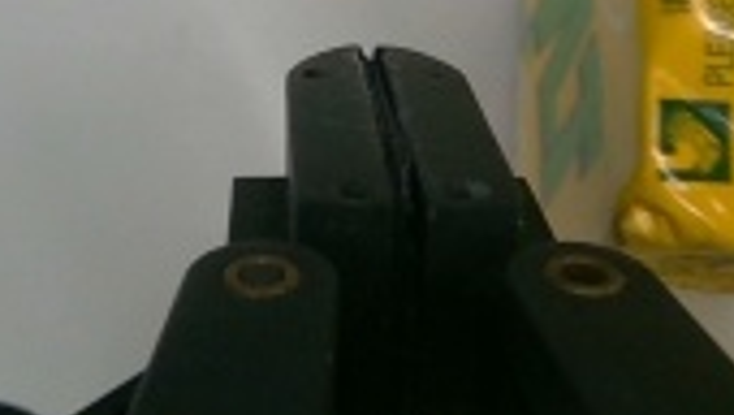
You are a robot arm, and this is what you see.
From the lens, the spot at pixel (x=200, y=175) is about seven inches away.
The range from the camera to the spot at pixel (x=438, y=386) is three inches.
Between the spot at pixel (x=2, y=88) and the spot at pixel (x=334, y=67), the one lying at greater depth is the spot at pixel (x=2, y=88).
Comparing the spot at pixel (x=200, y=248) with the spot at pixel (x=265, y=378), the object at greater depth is the spot at pixel (x=200, y=248).
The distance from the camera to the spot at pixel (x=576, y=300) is three inches.
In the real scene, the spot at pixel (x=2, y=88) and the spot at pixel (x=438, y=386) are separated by six inches, point to point.
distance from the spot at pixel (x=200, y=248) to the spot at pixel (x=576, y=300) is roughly five inches
